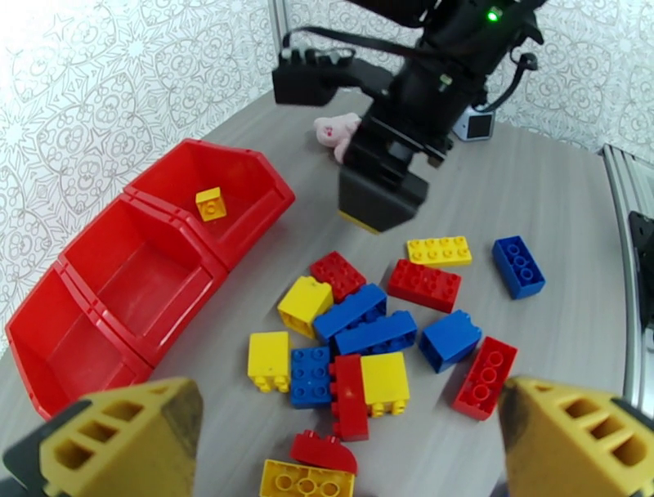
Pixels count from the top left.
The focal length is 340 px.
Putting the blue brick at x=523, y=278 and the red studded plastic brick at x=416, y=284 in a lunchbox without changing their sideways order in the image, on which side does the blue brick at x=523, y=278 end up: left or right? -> Right.
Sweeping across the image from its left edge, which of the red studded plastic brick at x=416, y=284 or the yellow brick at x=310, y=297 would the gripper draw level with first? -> The yellow brick.
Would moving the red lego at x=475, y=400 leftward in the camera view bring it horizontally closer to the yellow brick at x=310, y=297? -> Yes.
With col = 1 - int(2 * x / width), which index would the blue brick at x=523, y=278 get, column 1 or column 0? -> Column 0.
